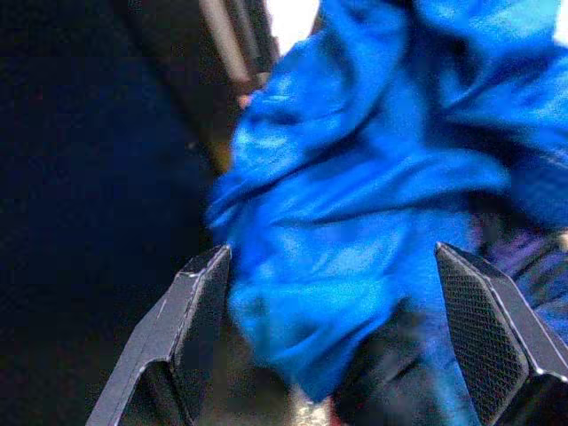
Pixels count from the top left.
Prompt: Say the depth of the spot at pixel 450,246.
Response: approx. 11.0 centimeters

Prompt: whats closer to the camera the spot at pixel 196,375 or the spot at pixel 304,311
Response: the spot at pixel 196,375

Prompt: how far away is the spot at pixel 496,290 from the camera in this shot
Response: approx. 8.1 centimeters

